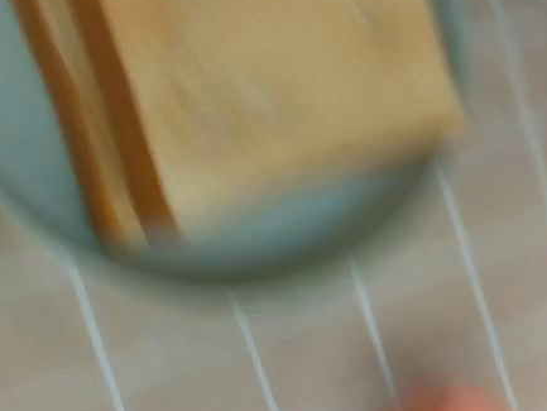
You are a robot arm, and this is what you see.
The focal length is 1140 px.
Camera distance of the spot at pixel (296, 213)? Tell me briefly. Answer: Depth: 38.0 centimetres.
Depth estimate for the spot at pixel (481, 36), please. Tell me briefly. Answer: 43.1 centimetres from the camera.
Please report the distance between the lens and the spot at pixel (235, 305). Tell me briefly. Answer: Roughly 34.9 centimetres.
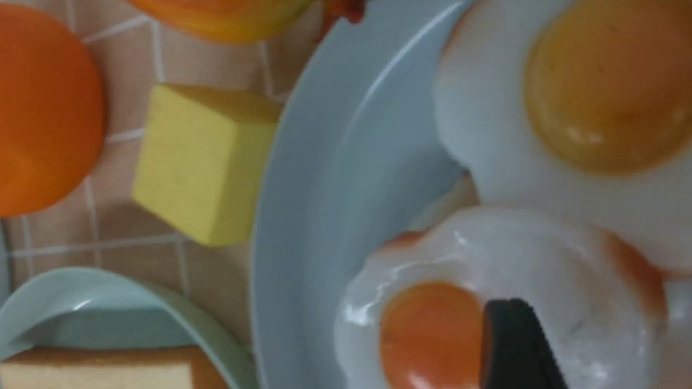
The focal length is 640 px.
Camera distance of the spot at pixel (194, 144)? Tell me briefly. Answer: Depth: 17.4 centimetres.
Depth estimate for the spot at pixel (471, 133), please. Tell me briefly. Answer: 14.6 centimetres from the camera.
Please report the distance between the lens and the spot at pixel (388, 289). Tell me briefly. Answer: Roughly 15.7 centimetres.
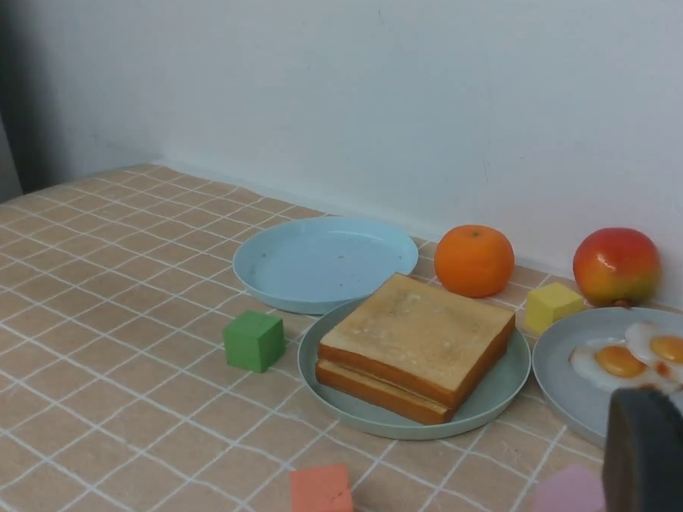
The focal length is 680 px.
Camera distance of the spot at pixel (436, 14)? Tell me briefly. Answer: Depth: 66.4 centimetres.
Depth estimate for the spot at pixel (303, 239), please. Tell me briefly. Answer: 76.6 centimetres from the camera.
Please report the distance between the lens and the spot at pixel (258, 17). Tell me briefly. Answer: Roughly 80.7 centimetres.
